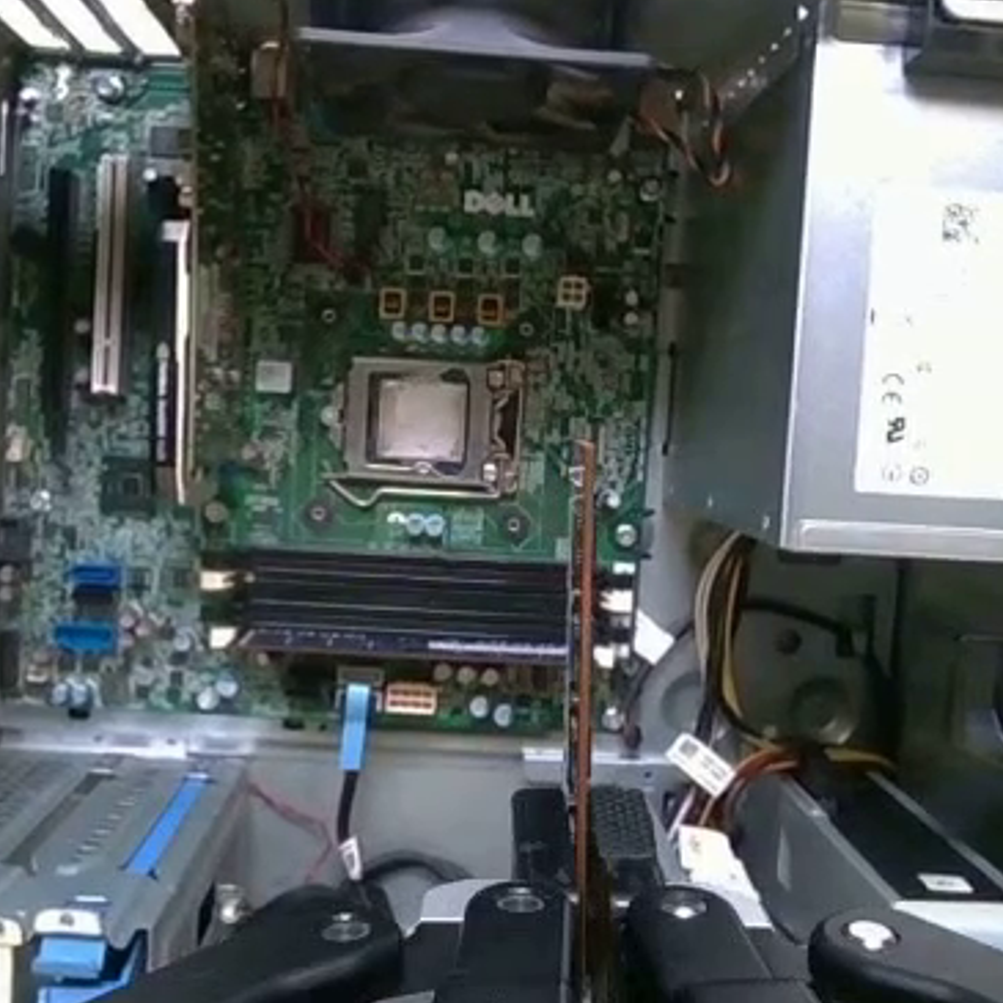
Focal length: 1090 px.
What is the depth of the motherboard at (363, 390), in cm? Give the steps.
Real size ≈ 24.3 cm
Endpoints: (8, 364), (649, 411)
Apparent size = √((649 - 8)² + (411 - 364)²) = 643 px
Depth = focal length · real size / apparent size = 1090 · 24.3 / 643 = 41.2 cm
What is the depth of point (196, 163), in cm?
33.6
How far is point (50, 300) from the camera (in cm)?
40.3
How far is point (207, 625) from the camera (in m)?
0.40
